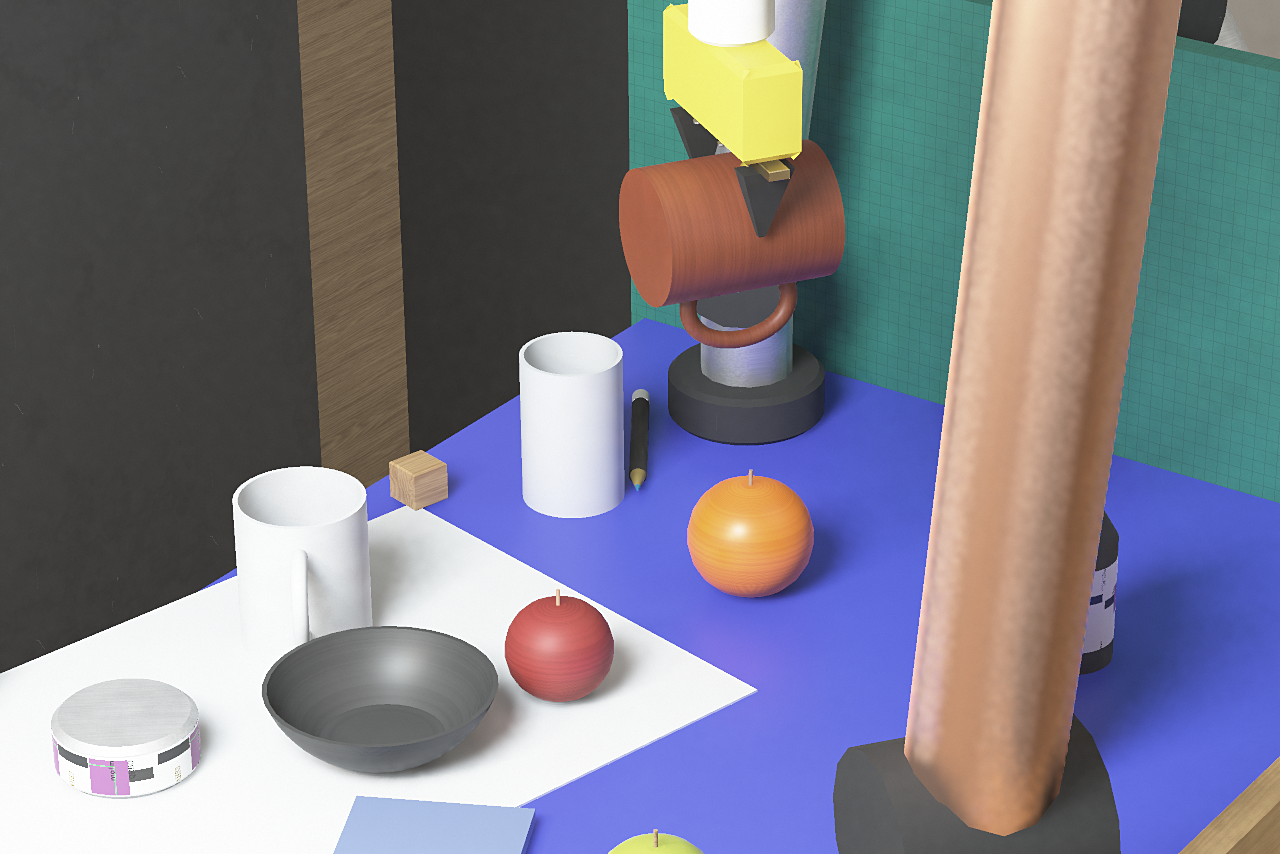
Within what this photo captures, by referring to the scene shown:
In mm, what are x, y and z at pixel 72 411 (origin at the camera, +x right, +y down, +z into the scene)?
(-414, -11, 2781)

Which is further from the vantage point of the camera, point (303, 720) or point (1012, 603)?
point (303, 720)

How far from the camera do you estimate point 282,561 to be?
2.284 meters

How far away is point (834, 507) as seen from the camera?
8.202 feet

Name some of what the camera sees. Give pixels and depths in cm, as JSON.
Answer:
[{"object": "mug", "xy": [718, 240], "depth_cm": 208.3}]

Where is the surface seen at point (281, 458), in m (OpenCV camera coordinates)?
(-0.283, 0.025, 3.006)

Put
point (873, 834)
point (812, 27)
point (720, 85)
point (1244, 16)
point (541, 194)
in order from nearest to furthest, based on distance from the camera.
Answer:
point (873, 834), point (720, 85), point (812, 27), point (541, 194), point (1244, 16)

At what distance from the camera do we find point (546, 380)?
2.449 meters

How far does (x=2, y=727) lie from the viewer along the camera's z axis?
225.9cm

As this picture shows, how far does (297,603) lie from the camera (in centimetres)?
225.6

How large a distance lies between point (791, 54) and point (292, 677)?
1.775ft

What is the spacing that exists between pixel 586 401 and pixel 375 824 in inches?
16.03

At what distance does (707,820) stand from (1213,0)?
0.679 metres

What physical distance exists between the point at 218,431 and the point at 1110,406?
1330mm

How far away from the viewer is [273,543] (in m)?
2.280

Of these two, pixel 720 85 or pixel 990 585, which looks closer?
pixel 990 585

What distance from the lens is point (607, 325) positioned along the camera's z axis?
4.030 meters

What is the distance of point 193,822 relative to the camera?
2.165 m
